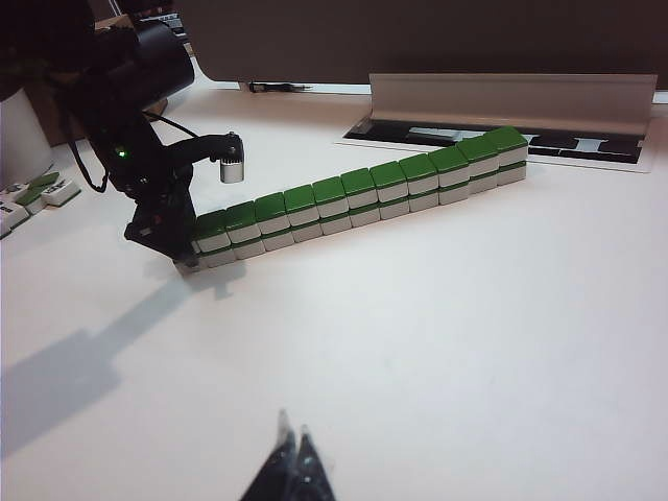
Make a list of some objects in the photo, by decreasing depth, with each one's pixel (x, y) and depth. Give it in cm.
- white cylindrical container: [25, 151]; 77.3 cm
- beige metal panel: [598, 103]; 55.9 cm

